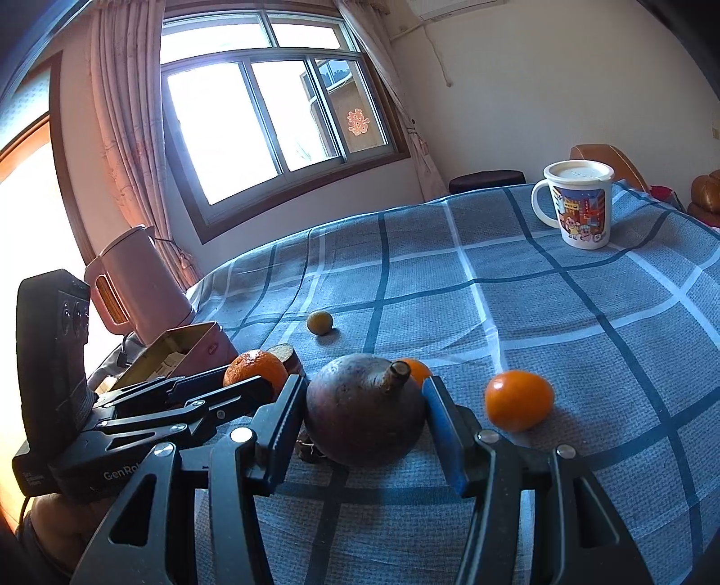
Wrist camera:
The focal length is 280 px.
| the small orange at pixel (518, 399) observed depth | 12.0 cm. |
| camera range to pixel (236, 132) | 118.1 cm. |
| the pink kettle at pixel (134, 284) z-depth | 38.9 cm. |
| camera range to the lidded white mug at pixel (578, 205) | 22.9 cm. |
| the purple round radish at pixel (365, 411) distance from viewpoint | 9.3 cm. |
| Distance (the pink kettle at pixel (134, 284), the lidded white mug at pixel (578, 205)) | 70.3 cm. |
